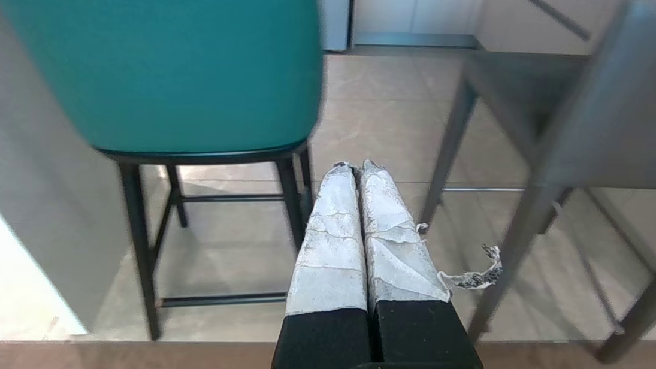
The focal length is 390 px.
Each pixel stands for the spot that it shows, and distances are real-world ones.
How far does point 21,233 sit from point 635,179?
3.376ft

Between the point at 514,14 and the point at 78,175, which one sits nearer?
the point at 78,175

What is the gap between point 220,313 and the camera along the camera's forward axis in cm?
96.8

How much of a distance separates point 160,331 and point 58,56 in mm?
685

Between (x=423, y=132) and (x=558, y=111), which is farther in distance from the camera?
(x=423, y=132)

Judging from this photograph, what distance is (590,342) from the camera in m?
0.944

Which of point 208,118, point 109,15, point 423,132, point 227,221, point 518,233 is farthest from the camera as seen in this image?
point 423,132

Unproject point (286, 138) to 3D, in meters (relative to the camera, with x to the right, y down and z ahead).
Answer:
(-0.064, -0.069, 0.580)

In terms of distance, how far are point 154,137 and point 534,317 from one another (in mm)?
988

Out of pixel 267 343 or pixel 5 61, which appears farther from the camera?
pixel 267 343

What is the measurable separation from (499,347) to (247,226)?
30.08 inches

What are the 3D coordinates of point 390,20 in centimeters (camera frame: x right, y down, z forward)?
(34.8, -92.1, 220.3)

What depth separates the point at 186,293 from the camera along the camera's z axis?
1.002 meters

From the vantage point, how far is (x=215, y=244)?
1.135 metres

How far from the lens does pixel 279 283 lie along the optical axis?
1.043m

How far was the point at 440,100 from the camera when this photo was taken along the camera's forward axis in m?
1.854

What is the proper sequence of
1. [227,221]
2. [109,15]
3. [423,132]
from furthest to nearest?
[423,132]
[227,221]
[109,15]

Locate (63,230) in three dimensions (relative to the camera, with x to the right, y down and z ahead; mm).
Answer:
(-574, 100, 815)

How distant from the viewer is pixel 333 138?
5.231ft

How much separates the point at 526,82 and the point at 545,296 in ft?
2.017

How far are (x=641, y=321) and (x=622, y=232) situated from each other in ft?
1.652

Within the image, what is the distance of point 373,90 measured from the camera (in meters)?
1.911

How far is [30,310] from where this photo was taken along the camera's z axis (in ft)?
3.100
